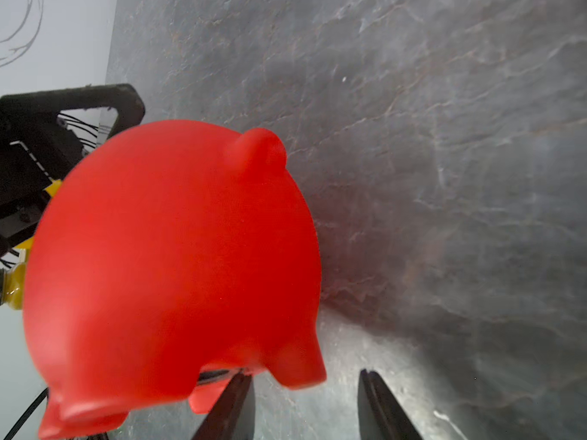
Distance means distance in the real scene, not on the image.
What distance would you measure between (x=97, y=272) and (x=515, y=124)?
129mm

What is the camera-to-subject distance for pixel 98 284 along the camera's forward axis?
0.073 meters

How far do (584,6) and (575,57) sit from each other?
0.54 inches

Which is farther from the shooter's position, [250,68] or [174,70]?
[174,70]

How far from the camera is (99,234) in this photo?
7.6 cm

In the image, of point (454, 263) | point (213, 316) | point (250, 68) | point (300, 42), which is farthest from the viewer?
point (250, 68)

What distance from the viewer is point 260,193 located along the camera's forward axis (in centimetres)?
8.9

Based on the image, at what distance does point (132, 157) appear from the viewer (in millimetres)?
84

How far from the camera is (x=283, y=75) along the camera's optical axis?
0.173m

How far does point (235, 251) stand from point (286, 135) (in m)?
0.103

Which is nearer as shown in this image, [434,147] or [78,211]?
[78,211]

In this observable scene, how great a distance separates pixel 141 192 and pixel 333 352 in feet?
0.335

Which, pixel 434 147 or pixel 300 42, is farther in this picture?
pixel 300 42

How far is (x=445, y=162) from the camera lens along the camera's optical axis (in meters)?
0.105

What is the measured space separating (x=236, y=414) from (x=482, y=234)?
9.1 centimetres

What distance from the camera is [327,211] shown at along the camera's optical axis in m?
0.142

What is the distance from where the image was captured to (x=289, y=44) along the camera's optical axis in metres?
0.172

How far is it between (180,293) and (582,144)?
0.118 m

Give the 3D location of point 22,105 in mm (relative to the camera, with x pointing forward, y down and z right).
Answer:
(163, -58, -146)

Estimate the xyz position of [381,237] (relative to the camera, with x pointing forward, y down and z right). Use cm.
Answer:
(12.1, 0.7, 3.7)

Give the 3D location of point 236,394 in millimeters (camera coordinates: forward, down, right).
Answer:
(76, 43, -15)

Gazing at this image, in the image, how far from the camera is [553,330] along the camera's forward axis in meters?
0.081

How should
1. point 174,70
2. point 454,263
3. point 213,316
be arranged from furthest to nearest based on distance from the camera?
point 174,70, point 454,263, point 213,316
